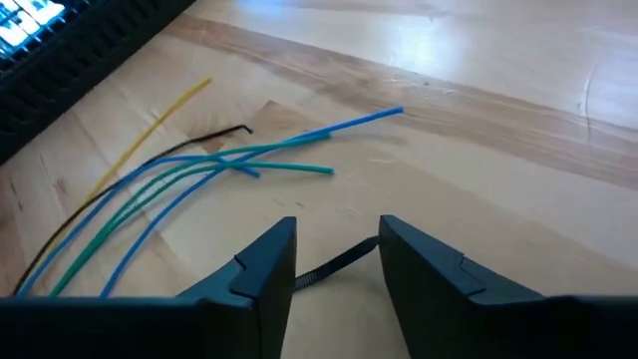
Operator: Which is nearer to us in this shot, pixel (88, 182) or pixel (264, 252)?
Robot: pixel (264, 252)
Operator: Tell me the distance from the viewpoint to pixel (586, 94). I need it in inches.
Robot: 4.5
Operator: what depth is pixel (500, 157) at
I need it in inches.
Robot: 4.5
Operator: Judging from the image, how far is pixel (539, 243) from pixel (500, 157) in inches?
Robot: 1.3
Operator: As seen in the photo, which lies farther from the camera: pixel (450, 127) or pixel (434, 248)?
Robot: pixel (450, 127)
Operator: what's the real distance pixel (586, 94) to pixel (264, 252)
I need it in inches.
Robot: 4.9
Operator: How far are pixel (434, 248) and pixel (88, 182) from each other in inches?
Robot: 8.8
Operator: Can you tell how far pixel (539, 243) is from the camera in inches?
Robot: 3.8
